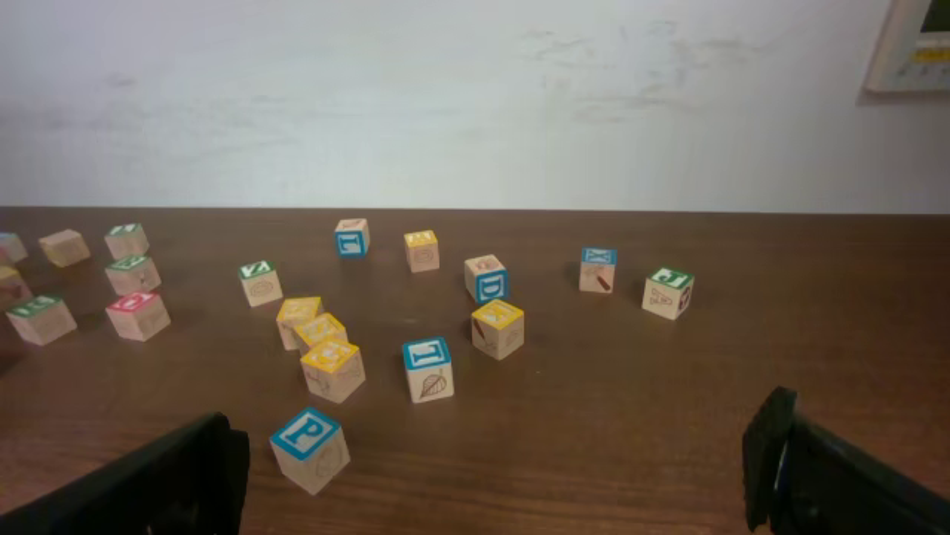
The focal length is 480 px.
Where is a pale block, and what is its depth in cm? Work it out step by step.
Location: (308, 445)
Endpoints: (284, 475), (336, 423)
Apparent span = √((336 − 284)² + (475 − 423)²) = 74 px
Physical span ≈ 4.2 cm
Distance from the camera = focal length × physical span / apparent span = 480 × 4.2 / 74 = 27.2 cm
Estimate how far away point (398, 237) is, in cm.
56.9
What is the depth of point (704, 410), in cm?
31.6
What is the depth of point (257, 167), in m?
0.65
